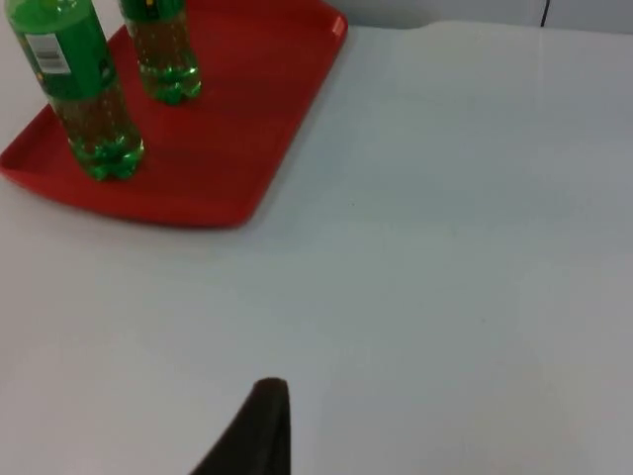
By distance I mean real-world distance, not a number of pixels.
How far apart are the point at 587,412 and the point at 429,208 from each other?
0.20 metres

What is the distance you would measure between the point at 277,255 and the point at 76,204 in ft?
0.61

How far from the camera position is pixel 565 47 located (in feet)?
2.19

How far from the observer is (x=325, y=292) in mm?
470

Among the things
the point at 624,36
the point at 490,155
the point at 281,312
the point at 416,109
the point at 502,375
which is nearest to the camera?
the point at 502,375

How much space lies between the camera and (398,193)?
0.54 m

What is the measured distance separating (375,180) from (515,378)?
0.22 metres

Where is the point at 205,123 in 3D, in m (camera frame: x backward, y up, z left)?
(-0.606, 0.132, 0.110)

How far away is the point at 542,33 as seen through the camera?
27.07 inches

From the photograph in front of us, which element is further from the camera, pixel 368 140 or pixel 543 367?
pixel 368 140

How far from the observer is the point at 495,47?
674 mm

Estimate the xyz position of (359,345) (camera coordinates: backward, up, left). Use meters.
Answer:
(-0.438, -0.066, -0.032)

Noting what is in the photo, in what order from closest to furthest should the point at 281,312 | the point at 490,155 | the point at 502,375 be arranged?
the point at 502,375 → the point at 281,312 → the point at 490,155

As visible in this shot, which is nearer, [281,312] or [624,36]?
[281,312]

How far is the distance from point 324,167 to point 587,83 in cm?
29.4

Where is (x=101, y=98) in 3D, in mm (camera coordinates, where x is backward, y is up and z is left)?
(-499, 129, 176)

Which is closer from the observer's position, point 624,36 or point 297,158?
point 297,158

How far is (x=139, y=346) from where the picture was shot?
446 millimetres

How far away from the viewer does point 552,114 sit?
1.956ft

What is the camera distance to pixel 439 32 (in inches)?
27.54

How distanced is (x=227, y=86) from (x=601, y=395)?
1.507 feet

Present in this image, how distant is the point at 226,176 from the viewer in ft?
1.82

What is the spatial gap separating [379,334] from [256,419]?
0.35 metres
